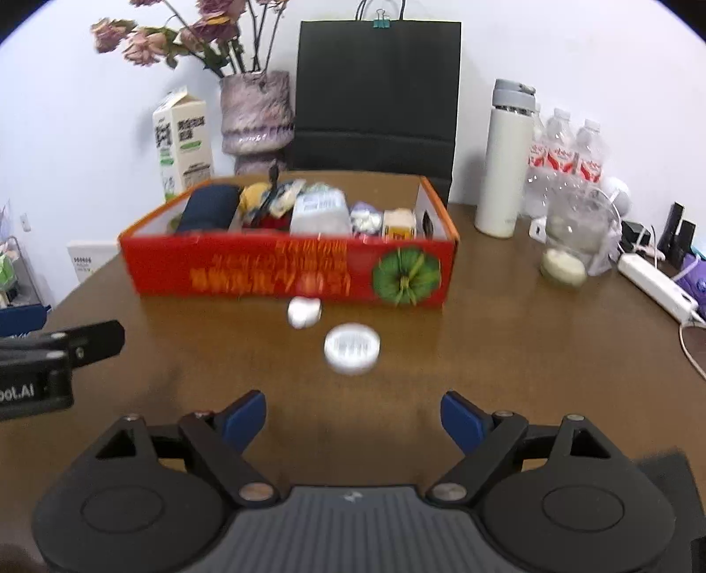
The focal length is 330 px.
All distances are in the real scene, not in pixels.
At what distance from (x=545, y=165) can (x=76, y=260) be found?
55.01 inches

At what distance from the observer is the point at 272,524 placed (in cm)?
4.6

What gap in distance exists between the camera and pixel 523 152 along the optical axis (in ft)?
1.18

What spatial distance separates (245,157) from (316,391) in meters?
0.45

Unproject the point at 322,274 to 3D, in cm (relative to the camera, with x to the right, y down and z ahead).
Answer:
(-2.6, -3.4, 26.7)

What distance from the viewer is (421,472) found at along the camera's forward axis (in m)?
0.17

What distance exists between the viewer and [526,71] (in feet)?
1.29

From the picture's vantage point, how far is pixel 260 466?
16.6cm

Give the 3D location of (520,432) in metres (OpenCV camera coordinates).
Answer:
(0.046, 0.032, 0.077)

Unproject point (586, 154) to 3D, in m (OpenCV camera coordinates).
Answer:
(0.411, -0.287, 0.419)

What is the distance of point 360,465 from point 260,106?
0.51 metres

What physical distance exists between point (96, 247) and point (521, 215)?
1.18 meters

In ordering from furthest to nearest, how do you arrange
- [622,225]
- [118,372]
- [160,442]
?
1. [622,225]
2. [118,372]
3. [160,442]

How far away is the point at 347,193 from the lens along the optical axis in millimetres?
439

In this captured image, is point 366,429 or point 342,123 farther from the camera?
point 342,123

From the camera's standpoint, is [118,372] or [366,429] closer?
[366,429]

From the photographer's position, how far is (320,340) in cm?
25.3

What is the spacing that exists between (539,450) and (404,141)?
1.519 ft

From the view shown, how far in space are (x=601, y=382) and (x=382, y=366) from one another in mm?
188

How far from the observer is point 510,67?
398mm

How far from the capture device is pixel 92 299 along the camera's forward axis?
298 mm

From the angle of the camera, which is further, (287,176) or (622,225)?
(622,225)

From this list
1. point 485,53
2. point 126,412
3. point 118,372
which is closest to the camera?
point 126,412
